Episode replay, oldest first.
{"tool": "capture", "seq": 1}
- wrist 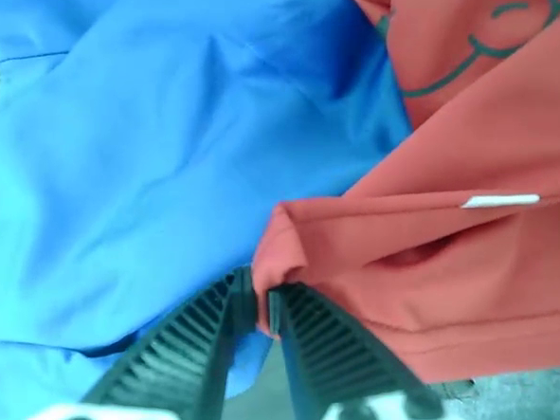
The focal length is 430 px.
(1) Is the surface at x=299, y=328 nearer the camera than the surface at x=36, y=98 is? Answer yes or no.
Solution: Yes.
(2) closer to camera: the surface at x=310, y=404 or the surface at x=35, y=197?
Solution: The surface at x=310, y=404.
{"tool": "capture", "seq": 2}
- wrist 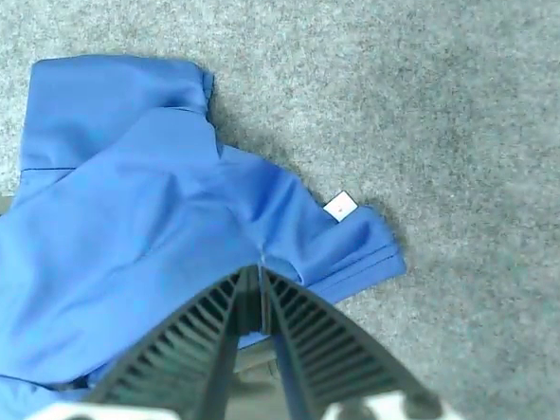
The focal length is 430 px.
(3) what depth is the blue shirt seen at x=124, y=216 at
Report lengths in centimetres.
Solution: 23.3 centimeters.
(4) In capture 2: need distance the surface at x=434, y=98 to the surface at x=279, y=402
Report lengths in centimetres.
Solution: 20.4 centimeters.
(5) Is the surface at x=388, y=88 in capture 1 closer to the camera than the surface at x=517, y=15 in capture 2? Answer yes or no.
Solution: Yes.
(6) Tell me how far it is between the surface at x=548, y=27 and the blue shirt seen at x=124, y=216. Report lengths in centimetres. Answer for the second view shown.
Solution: 26.3 centimeters.
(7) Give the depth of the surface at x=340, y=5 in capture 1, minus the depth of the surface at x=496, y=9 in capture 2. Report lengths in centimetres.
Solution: -9.4 centimeters.
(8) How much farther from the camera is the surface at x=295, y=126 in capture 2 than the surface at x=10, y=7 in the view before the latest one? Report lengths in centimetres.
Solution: 9.6 centimeters.
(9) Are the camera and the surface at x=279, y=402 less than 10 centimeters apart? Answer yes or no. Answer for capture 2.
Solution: No.
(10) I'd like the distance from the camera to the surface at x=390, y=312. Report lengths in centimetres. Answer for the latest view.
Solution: 25.7 centimeters.
